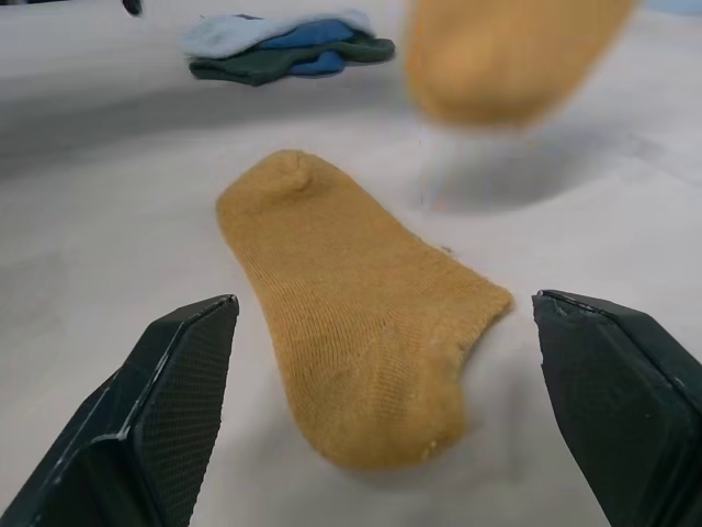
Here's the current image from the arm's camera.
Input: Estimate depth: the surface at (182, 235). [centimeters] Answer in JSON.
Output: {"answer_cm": 20.7}
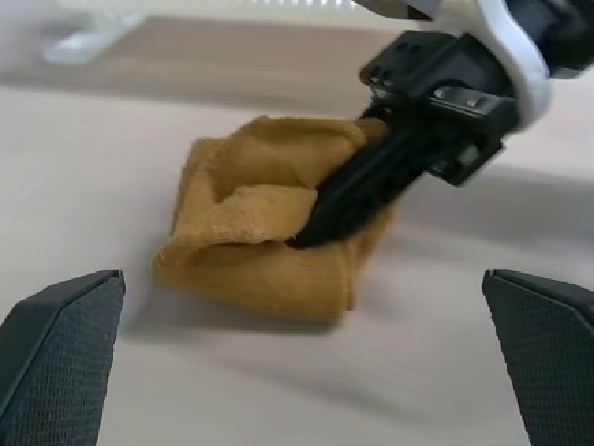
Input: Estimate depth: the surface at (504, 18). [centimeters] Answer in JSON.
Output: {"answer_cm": 19.9}
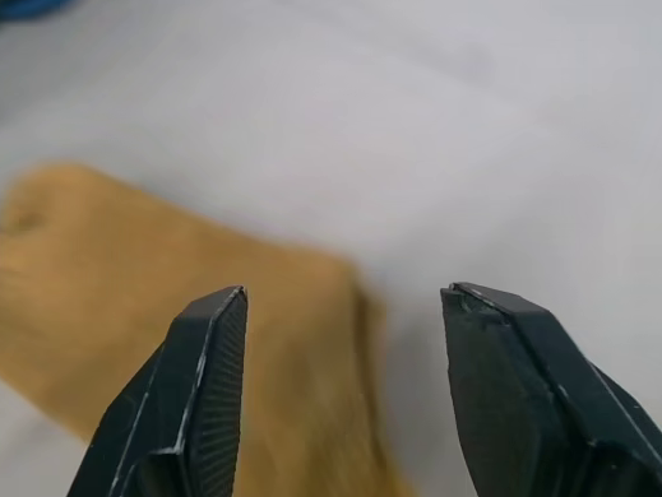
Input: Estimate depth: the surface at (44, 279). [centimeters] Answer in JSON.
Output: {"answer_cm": 16.9}
